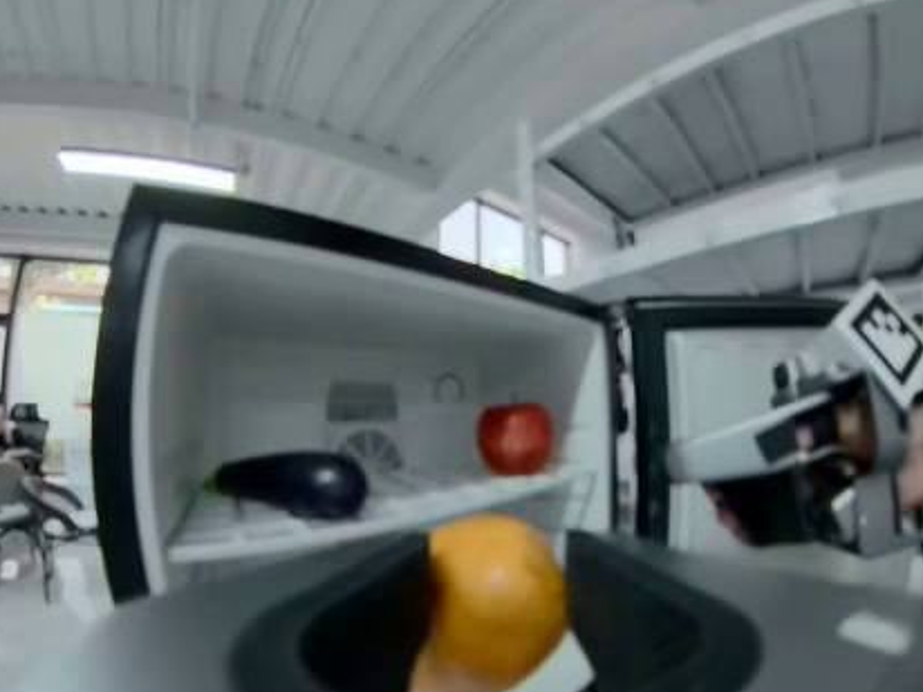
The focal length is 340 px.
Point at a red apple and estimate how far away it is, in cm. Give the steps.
Position in the image: (518, 433)
Endpoints: (478, 438), (552, 438)
Apparent size = 552 − 478 = 74 px
Physical size ≈ 6.9 cm
Depth = focal length × physical size / apparent size = 340 × 6.9 / 74 = 31.7 cm
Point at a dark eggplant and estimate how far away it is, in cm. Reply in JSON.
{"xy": [314, 484], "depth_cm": 17.4}
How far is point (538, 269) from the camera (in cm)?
85.0
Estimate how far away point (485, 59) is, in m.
1.40
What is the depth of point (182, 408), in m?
0.17
